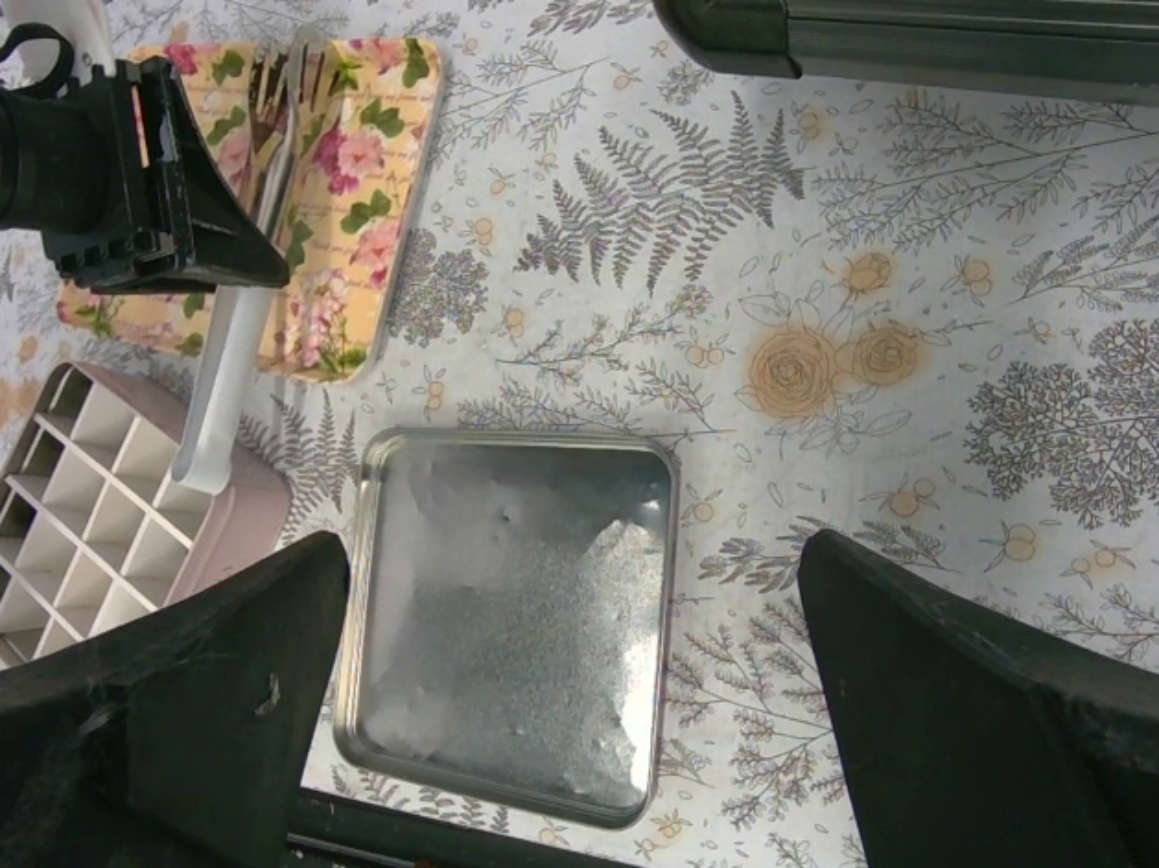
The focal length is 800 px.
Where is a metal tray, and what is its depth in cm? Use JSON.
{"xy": [518, 524], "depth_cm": 42.0}
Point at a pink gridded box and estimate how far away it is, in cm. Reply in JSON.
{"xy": [100, 544], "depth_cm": 47.9}
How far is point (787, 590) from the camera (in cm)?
36.1
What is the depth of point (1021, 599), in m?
0.32
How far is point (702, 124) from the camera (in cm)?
40.7
